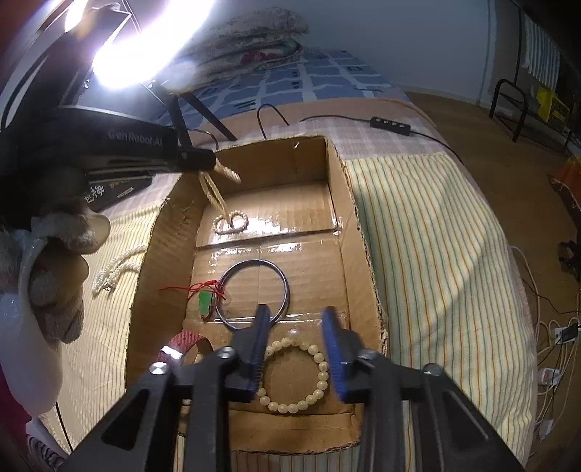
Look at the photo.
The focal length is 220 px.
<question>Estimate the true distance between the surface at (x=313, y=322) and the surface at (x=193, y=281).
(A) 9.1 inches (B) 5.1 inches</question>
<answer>(B) 5.1 inches</answer>
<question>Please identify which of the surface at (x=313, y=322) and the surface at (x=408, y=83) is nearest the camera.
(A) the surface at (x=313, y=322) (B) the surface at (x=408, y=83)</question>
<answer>(A) the surface at (x=313, y=322)</answer>
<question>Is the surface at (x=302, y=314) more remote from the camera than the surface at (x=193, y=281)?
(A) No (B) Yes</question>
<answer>(A) No</answer>
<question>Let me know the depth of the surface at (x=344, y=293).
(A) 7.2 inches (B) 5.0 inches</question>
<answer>(A) 7.2 inches</answer>
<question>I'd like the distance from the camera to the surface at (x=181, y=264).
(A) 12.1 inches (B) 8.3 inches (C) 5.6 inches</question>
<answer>(B) 8.3 inches</answer>
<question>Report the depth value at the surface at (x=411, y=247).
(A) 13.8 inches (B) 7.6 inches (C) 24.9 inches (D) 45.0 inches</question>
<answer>(B) 7.6 inches</answer>
